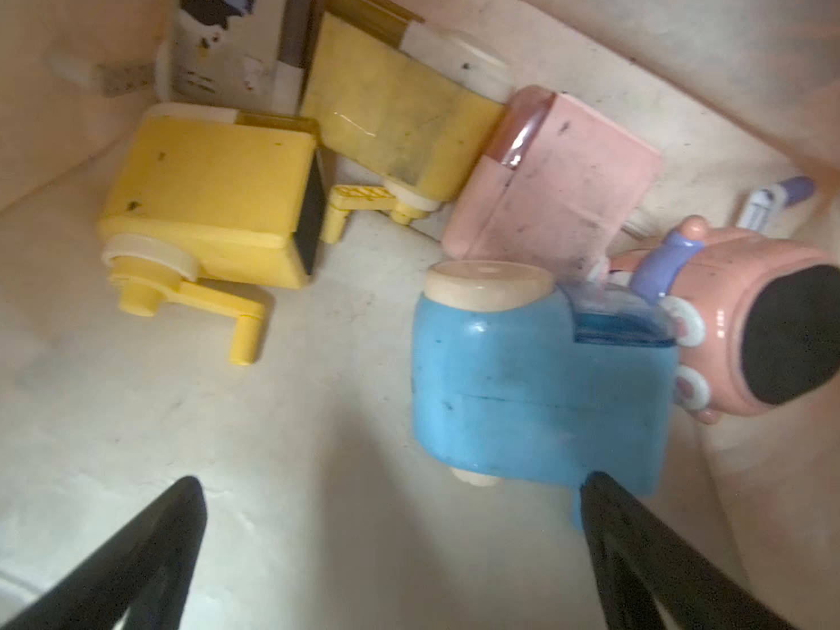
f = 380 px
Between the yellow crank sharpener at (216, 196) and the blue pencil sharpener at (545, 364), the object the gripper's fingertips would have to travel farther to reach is the yellow crank sharpener.
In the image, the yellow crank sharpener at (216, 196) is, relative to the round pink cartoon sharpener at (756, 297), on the left.
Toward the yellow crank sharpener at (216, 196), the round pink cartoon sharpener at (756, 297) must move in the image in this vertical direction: up.
